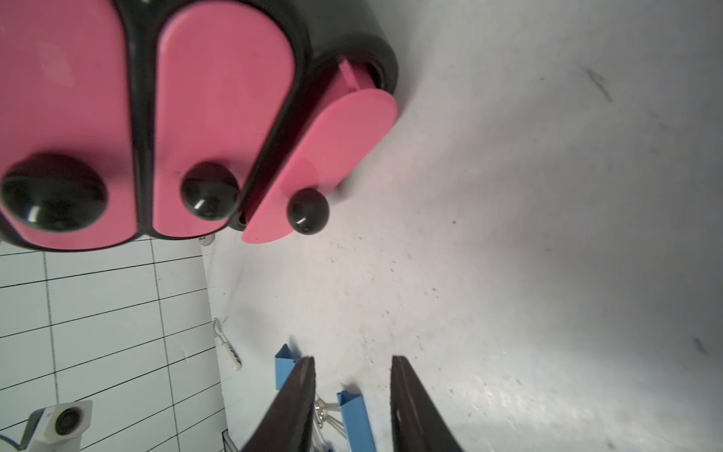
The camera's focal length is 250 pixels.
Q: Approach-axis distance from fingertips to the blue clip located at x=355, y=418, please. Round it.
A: Around 5 cm forward.
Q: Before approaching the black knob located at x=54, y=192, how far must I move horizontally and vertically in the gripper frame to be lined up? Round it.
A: You'd move 11 cm left and 6 cm up.
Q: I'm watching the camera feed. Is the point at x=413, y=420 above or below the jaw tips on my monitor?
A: The point at x=413, y=420 appears below the jaw tips in the image.
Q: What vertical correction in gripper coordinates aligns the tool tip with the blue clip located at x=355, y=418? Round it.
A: Move the gripper 13 cm down.
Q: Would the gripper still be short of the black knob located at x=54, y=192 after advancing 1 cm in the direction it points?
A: yes
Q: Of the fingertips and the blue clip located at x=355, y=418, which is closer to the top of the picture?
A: The fingertips are nearer the top of the picture than the blue clip located at x=355, y=418.
